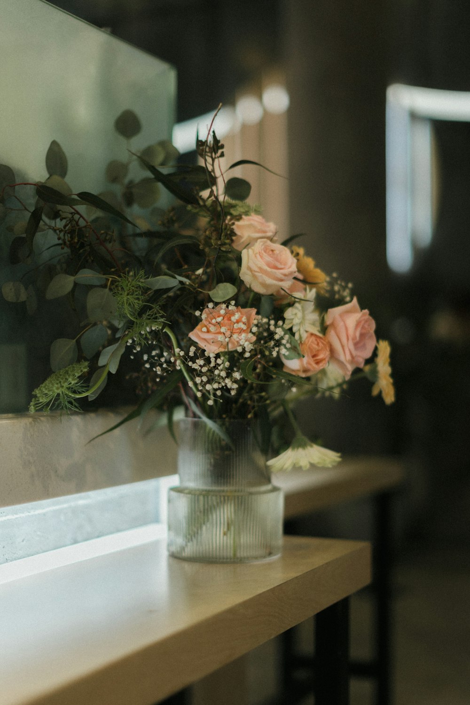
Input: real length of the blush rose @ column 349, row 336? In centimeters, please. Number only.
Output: 10
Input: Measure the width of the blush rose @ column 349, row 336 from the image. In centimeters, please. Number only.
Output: 6
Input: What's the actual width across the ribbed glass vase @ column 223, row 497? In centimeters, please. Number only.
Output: 14
